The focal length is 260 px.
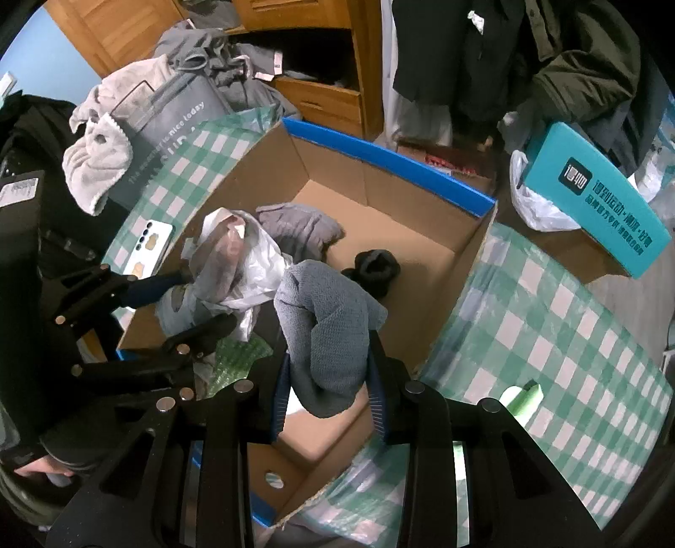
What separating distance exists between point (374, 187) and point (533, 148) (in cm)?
32.4

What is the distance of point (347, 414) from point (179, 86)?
24.58 inches

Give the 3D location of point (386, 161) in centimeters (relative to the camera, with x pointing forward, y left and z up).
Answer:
(20.5, -5.1, 9.6)

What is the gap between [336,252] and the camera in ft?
0.98

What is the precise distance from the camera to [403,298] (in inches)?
10.50

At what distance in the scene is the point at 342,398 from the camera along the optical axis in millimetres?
96

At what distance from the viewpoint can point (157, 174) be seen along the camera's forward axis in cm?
41.6

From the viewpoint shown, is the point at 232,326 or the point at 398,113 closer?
the point at 232,326

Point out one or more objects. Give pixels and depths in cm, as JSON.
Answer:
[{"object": "towel", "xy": [328, 332], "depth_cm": 9.3}, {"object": "box", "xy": [392, 160], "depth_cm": 20.0}]

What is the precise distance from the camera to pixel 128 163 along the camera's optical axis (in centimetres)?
34.3

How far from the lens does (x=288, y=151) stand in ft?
0.90

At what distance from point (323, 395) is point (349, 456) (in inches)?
3.33

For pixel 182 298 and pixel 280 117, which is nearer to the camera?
pixel 182 298

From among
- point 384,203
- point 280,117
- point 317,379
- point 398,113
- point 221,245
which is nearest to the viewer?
point 317,379

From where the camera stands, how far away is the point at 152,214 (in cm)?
39.4

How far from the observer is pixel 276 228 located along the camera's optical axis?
0.26 meters

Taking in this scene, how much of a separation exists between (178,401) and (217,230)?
0.10m

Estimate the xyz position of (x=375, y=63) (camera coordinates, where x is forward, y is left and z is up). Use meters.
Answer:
(0.503, -0.125, 0.541)
